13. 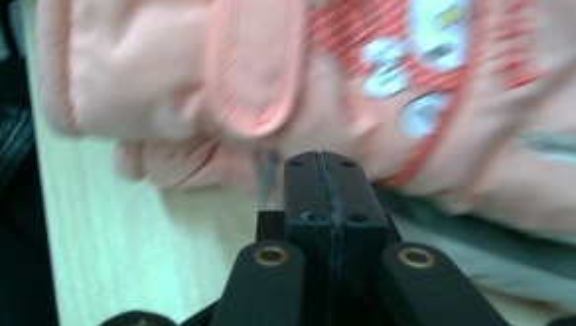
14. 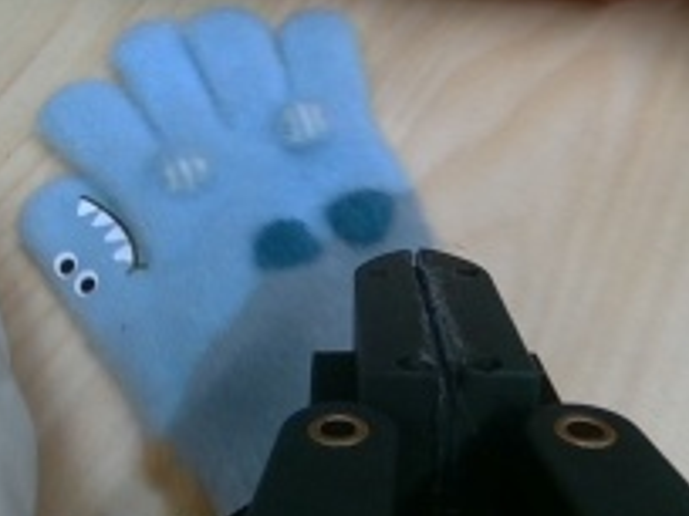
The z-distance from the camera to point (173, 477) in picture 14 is 137 mm.
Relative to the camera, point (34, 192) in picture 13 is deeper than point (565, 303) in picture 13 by 129 mm.
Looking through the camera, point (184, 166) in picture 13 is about 159 mm away.
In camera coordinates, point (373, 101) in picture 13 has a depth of 125 mm.
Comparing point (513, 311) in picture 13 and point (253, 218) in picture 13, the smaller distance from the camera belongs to point (513, 311) in picture 13.
